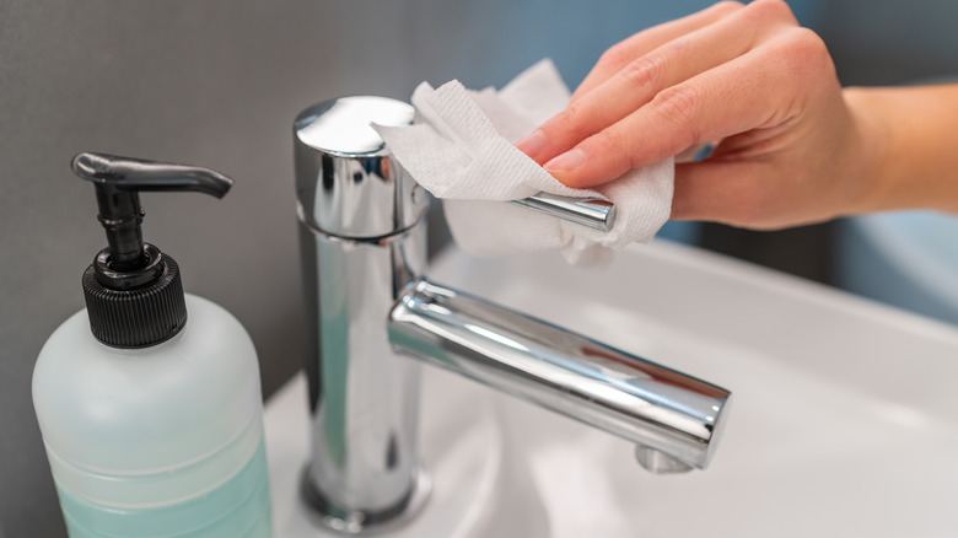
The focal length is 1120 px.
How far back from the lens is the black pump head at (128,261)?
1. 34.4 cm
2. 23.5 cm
1.
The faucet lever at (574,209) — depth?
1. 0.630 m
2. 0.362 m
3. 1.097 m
2.
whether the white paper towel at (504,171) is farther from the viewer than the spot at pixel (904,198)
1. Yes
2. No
2.
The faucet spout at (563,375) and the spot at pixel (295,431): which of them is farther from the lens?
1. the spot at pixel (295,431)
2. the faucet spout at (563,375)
1.
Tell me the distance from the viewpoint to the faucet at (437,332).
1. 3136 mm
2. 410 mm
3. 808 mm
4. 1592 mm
2.
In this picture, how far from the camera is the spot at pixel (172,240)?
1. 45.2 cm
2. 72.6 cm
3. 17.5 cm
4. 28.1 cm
1.
